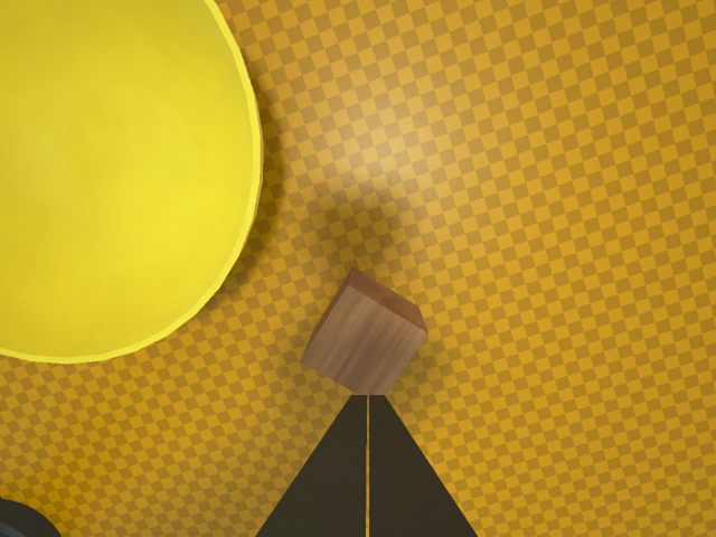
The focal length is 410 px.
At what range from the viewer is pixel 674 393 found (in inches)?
10.16

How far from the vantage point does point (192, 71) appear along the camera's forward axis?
21.5 cm

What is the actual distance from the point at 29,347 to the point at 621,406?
0.334m

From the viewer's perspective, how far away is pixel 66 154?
23.9 cm

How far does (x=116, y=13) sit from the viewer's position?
0.205 metres

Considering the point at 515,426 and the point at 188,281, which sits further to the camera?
the point at 515,426

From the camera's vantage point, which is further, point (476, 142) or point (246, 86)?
point (476, 142)

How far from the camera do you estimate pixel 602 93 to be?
0.739 ft

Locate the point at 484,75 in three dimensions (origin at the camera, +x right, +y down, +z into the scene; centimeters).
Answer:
(7.0, -10.7, 22.6)

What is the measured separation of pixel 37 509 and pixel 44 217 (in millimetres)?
217

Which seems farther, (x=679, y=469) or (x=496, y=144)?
(x=679, y=469)

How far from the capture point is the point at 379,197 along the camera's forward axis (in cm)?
24.1

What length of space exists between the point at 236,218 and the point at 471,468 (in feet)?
0.727

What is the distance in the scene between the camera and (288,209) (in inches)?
9.61

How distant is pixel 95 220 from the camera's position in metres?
0.244

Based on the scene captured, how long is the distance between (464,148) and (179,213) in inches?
6.76

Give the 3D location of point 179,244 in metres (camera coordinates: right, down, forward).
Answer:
(-0.105, -0.014, 0.239)
